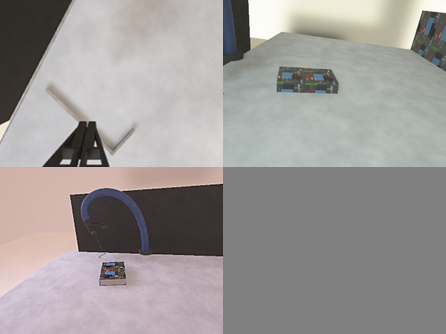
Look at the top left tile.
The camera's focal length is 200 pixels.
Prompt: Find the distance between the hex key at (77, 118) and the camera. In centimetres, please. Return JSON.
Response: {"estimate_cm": 16.8}

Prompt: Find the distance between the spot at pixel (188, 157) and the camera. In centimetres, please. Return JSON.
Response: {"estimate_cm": 18.5}

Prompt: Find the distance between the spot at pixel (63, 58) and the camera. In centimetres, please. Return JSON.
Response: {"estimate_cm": 16.9}

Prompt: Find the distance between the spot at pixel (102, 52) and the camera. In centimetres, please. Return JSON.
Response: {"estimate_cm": 17.3}

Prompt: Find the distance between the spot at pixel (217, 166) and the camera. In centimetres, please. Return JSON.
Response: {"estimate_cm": 18.8}

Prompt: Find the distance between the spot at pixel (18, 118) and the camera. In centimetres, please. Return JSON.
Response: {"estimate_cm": 16.5}

